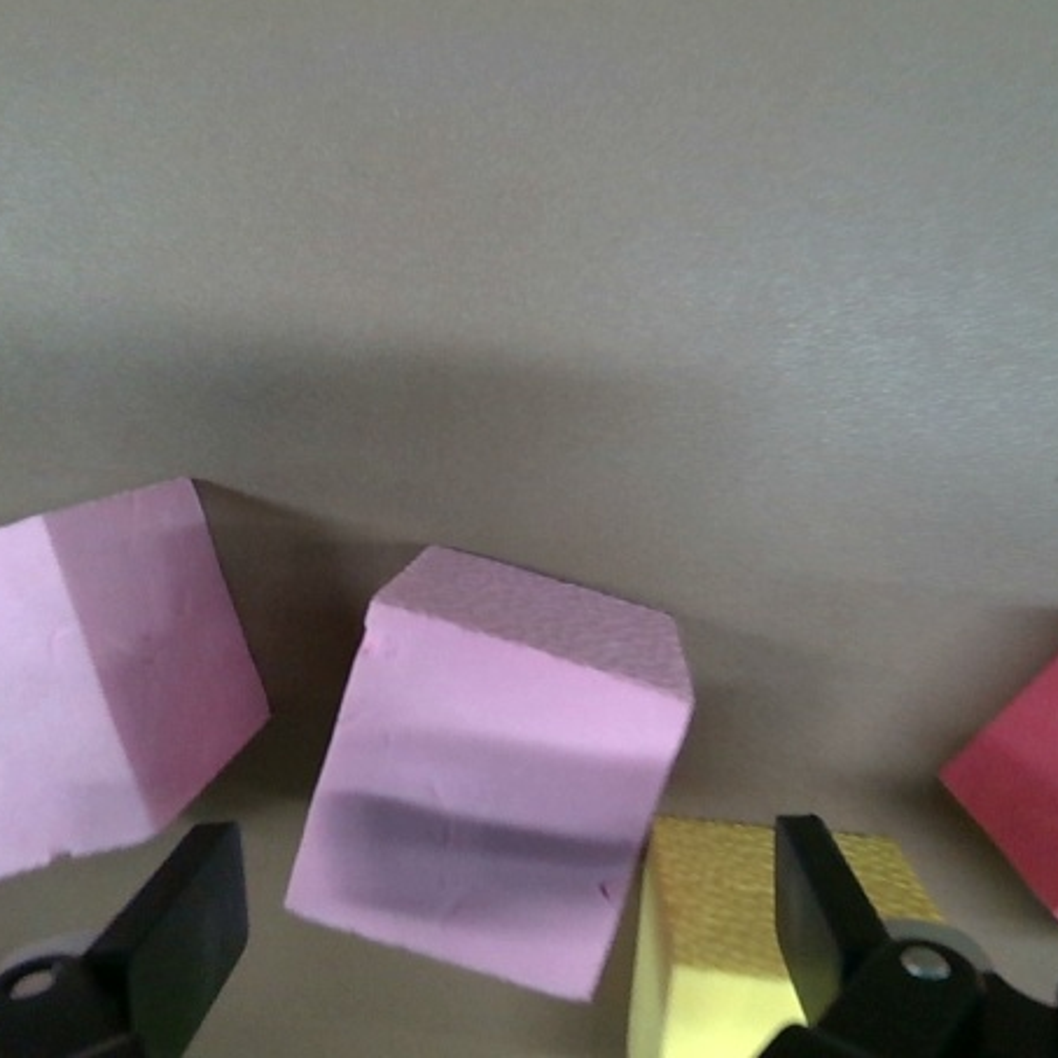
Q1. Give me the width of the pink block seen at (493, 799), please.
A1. 59 mm

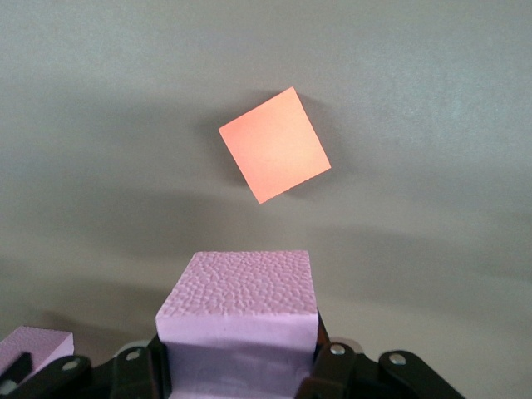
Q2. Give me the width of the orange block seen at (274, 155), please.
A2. 58 mm

